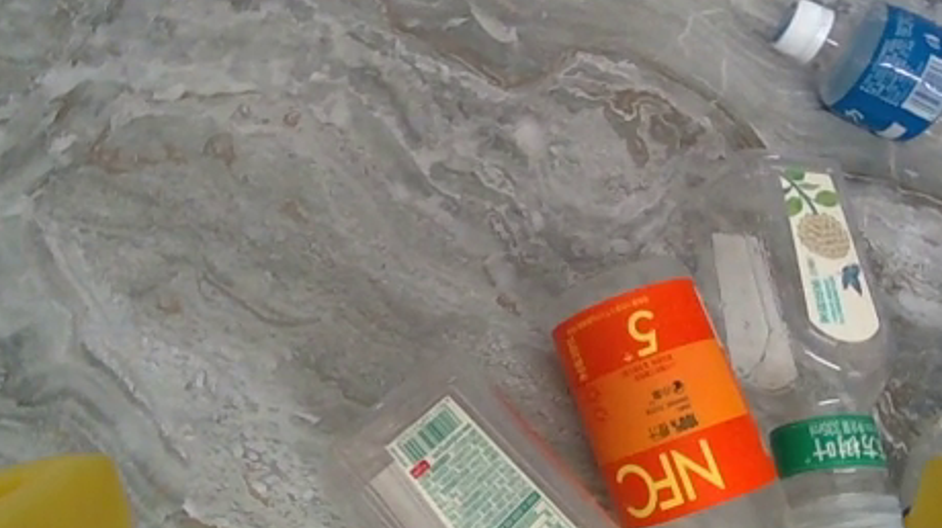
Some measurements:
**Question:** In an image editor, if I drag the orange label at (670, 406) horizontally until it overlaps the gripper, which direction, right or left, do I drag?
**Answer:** left

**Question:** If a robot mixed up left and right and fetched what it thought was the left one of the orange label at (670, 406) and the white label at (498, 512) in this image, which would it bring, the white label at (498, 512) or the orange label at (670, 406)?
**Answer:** the orange label

